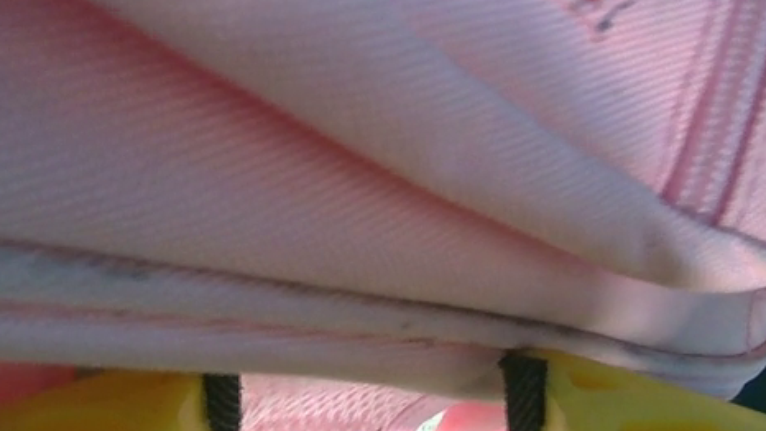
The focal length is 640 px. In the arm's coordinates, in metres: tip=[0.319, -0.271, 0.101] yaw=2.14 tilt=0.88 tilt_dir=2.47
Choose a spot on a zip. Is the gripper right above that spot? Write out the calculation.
Zip: at (701, 185)
Going straight down, the gripper lands at: (371, 377)
Gap right in the picture ≈ 0.034 m
Gap up in the picture ≈ 0.028 m
Picture right, in the arm's axes = (cos(yaw), sin(yaw)) = (cos(2.14), sin(2.14)) = (-0.539, 0.842)
Picture up, in the arm's axes = (-sin(yaw), cos(yaw)) = (-0.842, -0.539)
Move = gap right × picture right + gap up × picture up = 0.034 × (-0.539, 0.842) + 0.028 × (-0.842, -0.539) = (-0.042, 0.014) m
Goal = tip + move = (0.319, -0.271) + (-0.042, 0.014) = (0.277, -0.257) m
Length of the move = √((-0.042)² + 0.014²) = 0.044 m
Lined up (within 0.02 m)? 0.044 ≥ 0.02, so no
